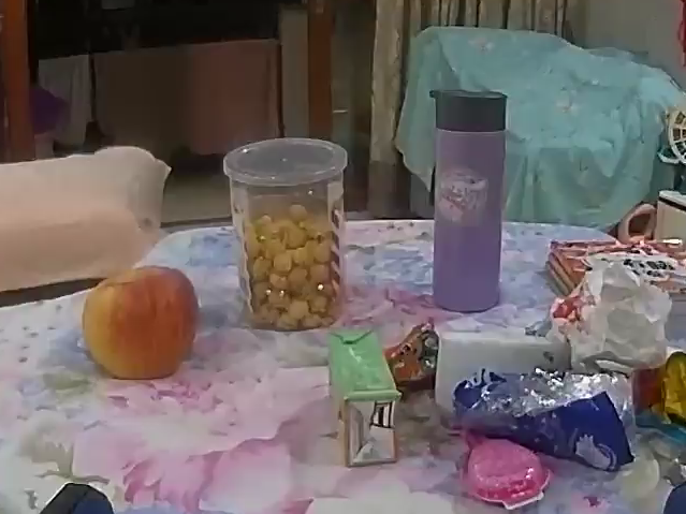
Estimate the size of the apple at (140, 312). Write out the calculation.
Actual span ≈ 8.3 cm
Edge pixels: (140, 267), (140, 380)
Span in the image = 380 - 267 = 113 px
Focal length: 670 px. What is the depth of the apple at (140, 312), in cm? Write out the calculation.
Distance = focal length · actual span / span in the image = 670 · 8.3 / 113 = 49.2 cm
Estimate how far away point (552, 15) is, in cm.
281.2
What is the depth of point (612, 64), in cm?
220.3
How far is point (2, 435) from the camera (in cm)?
37.9
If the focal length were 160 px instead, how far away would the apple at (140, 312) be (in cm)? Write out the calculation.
Distance = focal length · actual span / span in the image = 160 · 8.3 / 113 = 11.8 cm
